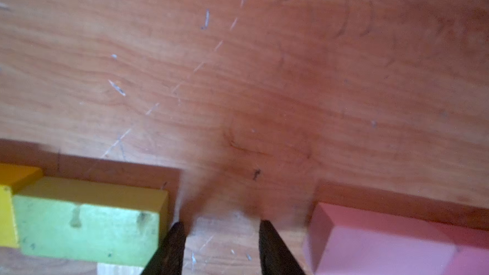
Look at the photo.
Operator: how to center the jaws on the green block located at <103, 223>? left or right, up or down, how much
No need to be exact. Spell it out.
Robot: left by fifty-three millimetres / up by sixteen millimetres
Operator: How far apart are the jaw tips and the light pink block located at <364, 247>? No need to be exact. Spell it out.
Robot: sixty-four millimetres
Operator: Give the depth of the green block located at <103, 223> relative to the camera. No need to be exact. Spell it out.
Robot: eighty-two millimetres
